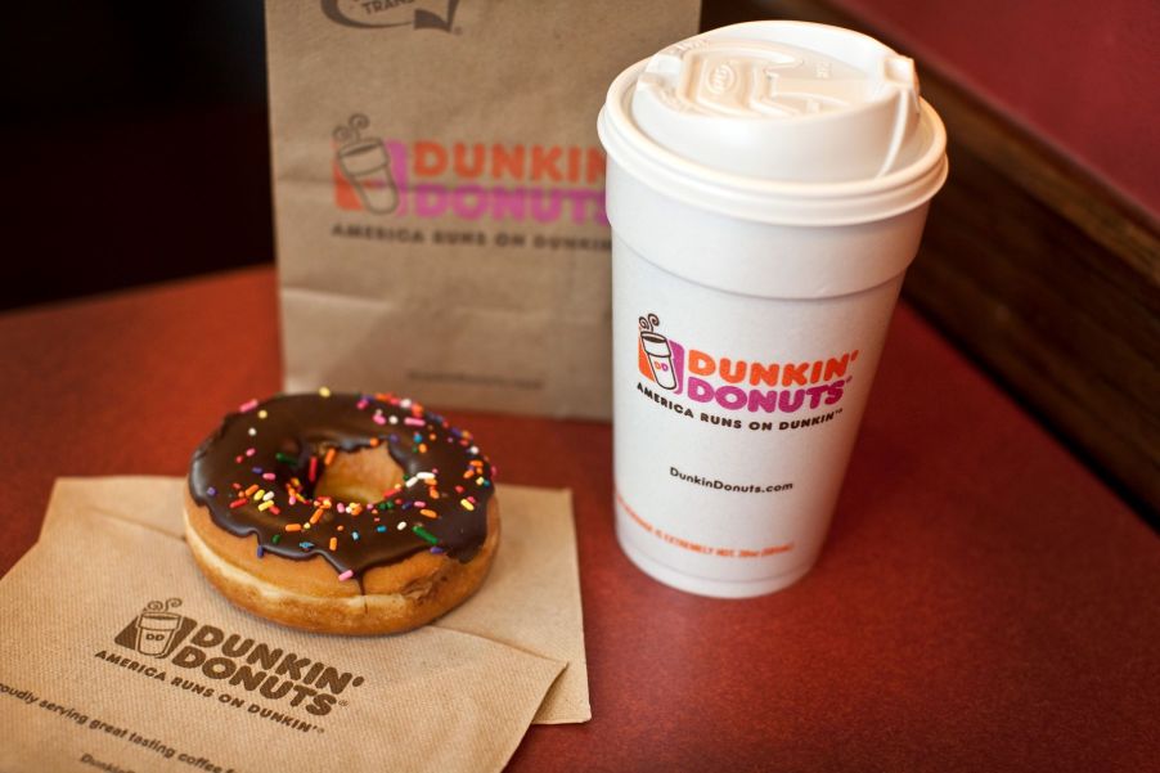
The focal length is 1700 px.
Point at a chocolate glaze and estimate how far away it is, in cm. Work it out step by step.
Location: (344, 432)
Opposite edges: (192, 463), (490, 494)
Apparent size = sqrt((490 - 192)^2 + (494 - 463)^2) = 300 px
Physical size ≈ 9.1 cm
Depth = focal length * physical size / apparent size = 1700 * 9.1 / 300 = 51.6 cm
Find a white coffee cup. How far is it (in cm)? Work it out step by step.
Location: (752, 288)
Opposite edges: (706, 593), (795, 22)
Apparent size = sqrt((795 - 706)^2 + (593 - 22)^2) = 578 px
Physical size ≈ 16.1 cm
Depth = focal length * physical size / apparent size = 1700 * 16.1 / 578 = 47.4 cm
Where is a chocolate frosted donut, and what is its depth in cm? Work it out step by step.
Location: (342, 511)
Opposite edges: (188, 498), (497, 526)
Apparent size = sqrt((497 - 188)^2 + (526 - 498)^2) = 310 px
Physical size ≈ 9.1 cm
Depth = focal length * physical size / apparent size = 1700 * 9.1 / 310 = 49.9 cm
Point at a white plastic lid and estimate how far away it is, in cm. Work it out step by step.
Location: (779, 125)
Opposite edges: (605, 107), (944, 140)
Apparent size = sqrt((944 - 605)^2 + (140 - 107)^2) = 341 px
Physical size ≈ 9.2 cm
Depth = focal length * physical size / apparent size = 1700 * 9.2 / 341 = 45.9 cm
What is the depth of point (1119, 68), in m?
0.543
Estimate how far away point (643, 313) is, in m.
0.486
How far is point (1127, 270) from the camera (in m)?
0.544
